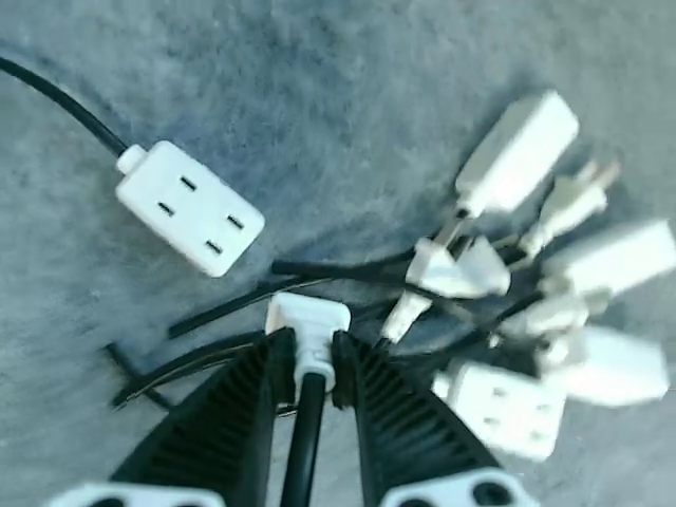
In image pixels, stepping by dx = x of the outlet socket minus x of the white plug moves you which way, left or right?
left
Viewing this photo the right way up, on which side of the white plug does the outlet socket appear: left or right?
left
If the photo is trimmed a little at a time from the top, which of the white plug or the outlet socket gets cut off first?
the outlet socket
